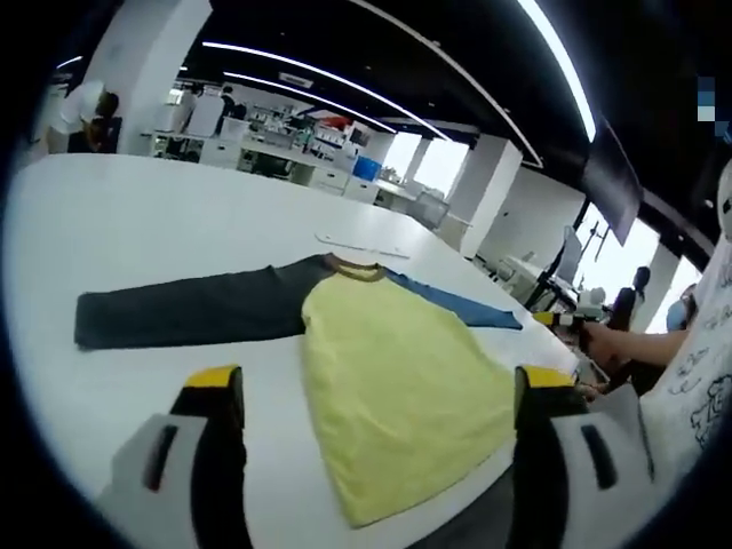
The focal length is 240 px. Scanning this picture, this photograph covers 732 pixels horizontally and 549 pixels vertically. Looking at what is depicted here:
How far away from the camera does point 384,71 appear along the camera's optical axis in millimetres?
3352

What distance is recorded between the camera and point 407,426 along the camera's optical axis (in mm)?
218

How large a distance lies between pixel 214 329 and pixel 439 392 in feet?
0.953

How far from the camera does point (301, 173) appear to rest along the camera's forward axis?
8.495 feet

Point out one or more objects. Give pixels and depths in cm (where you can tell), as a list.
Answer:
- tabletop (137, 229)
- garment (389, 378): 27.6 cm

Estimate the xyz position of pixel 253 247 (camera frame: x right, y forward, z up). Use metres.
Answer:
(-0.233, 0.412, 0.037)

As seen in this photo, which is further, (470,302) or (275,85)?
(275,85)

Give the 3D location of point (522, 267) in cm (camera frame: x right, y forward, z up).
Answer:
(146.1, 211.0, 0.1)

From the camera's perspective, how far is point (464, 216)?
14.156 ft

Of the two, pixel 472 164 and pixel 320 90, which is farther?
pixel 320 90

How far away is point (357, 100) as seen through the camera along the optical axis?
5.365 m

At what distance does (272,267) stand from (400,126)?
693.2 cm

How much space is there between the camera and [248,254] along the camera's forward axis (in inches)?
15.22

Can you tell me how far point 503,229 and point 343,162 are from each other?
3844 millimetres

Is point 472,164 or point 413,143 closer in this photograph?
point 472,164

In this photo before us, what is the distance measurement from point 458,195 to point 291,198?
4331mm

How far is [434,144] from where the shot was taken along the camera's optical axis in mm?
5842

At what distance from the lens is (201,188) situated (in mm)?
559
